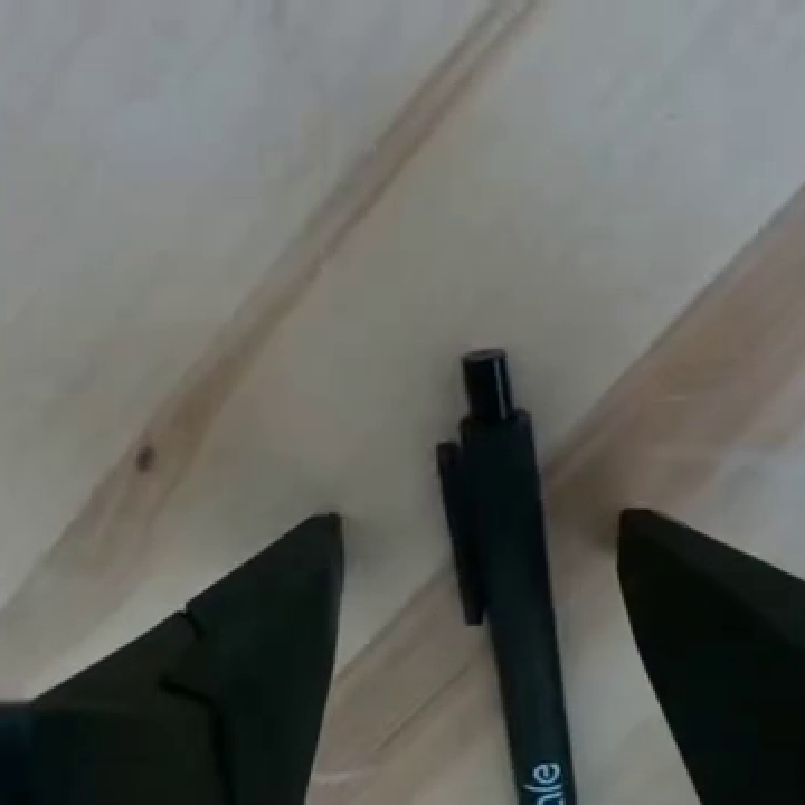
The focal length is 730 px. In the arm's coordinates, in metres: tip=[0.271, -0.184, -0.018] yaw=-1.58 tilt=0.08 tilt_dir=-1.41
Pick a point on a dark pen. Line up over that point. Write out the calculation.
Dark pen: at (502, 586)
Where the gripper would land: (472, 537)
Gap right in the picture ≈ 0.002 m
Gap up in the picture ≈ -0.002 m
Picture right, in the arm's axes = (cos(yaw), sin(yaw)) = (cos(-1.58), sin(-1.58)) = (-0.009, -1.000)
Picture up, in the arm's axes = (-sin(yaw), cos(yaw)) = (1.000, -0.009)
Move = gap right · picture right + gap up · picture up = 0.002 · (-0.009, -1.000) + (-0.002) · (1.000, -0.009) = (-0.002, -0.002) m
New position = tip + move = (0.271, -0.184) + (-0.002, -0.002) = (0.269, -0.186) m
Length of the move = √((-0.002)² + (-0.002)²) = 0.003 m
Already lined up (within 0.02 m)? 0.003 < 0.02, so yes
